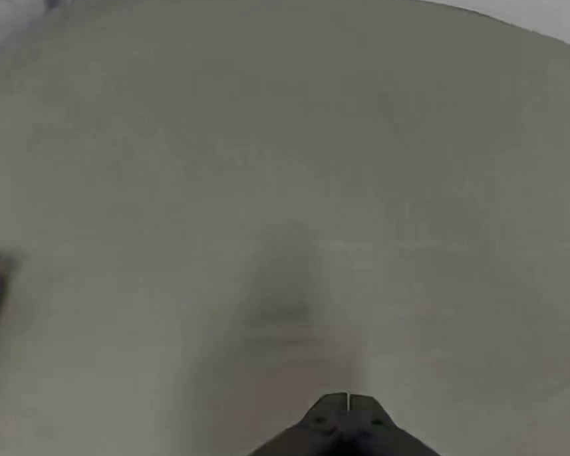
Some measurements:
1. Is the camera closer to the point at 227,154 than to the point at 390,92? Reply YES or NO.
YES.
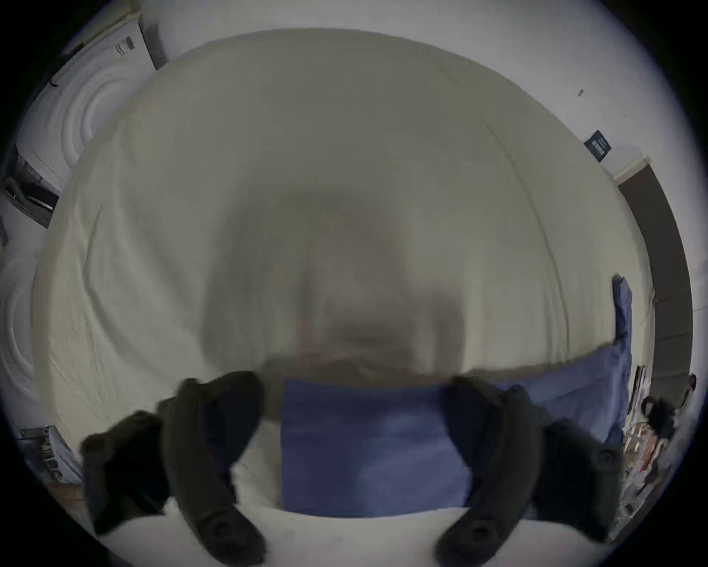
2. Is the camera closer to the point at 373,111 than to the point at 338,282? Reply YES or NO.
NO.
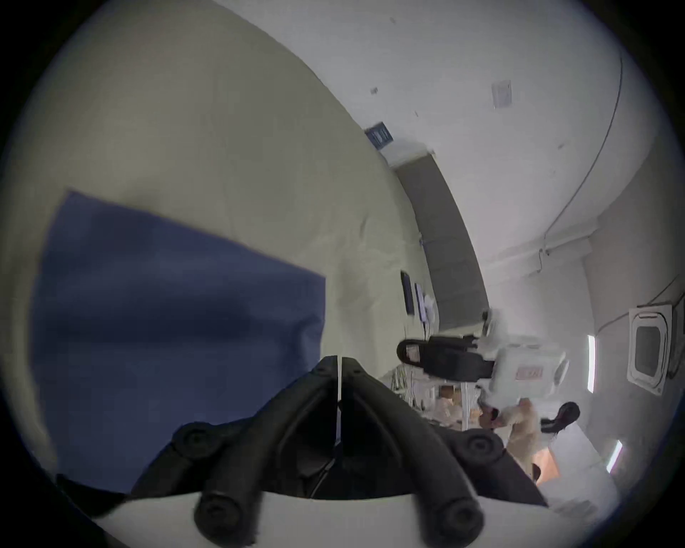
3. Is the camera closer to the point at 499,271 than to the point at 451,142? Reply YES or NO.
NO.
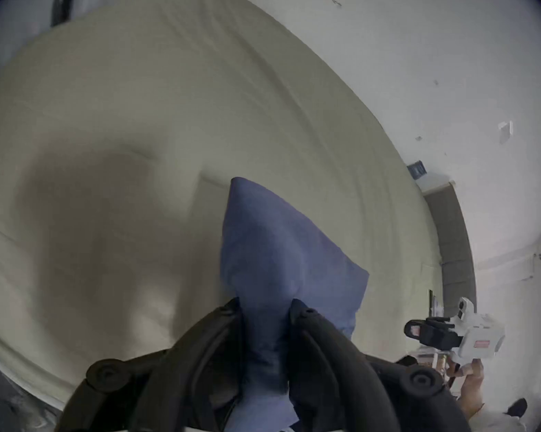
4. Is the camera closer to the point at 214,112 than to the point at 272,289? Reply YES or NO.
NO.
